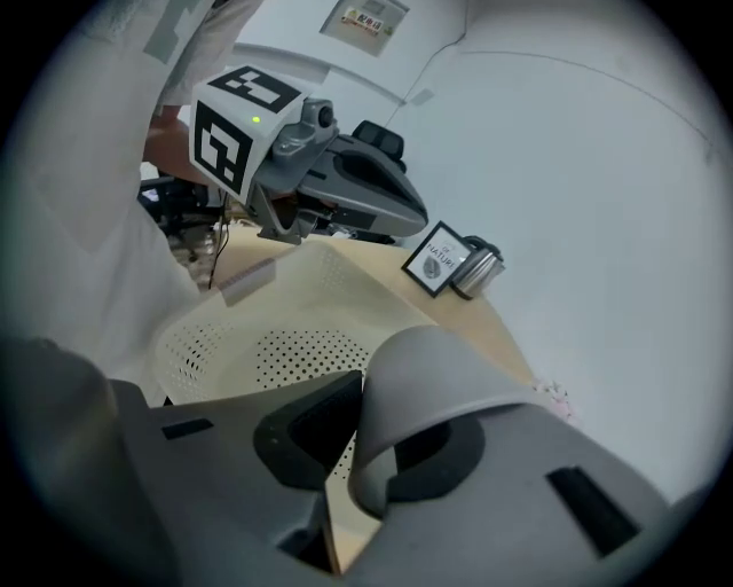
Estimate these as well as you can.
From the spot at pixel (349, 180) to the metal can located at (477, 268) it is 64 cm.
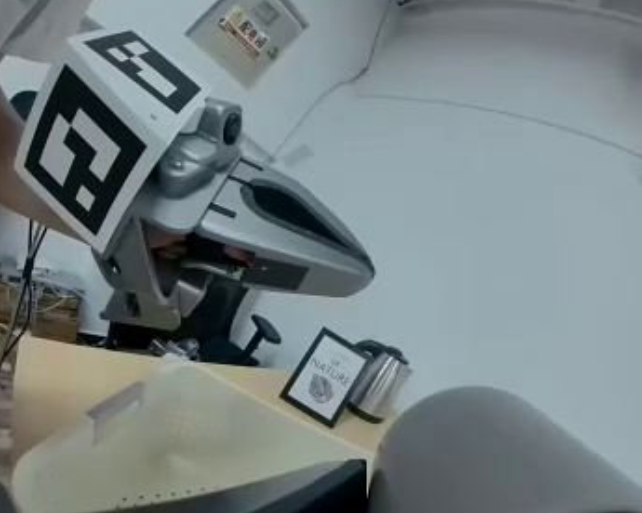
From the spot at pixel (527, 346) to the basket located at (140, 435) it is 104 cm.
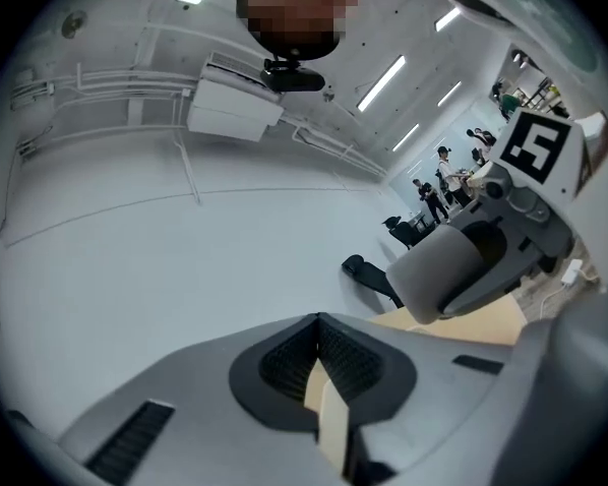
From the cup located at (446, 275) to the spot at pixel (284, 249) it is 123 cm.
